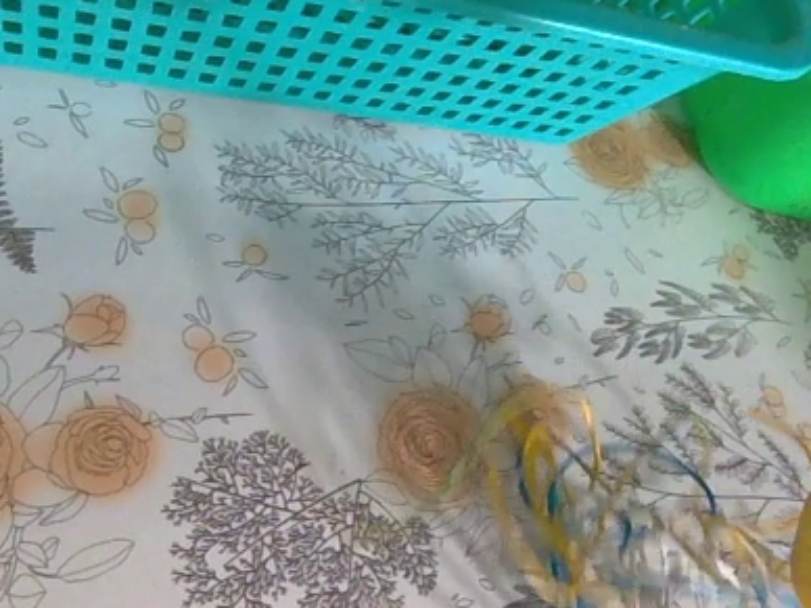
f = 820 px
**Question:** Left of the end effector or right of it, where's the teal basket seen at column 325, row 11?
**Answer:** left

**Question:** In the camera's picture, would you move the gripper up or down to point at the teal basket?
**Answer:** up

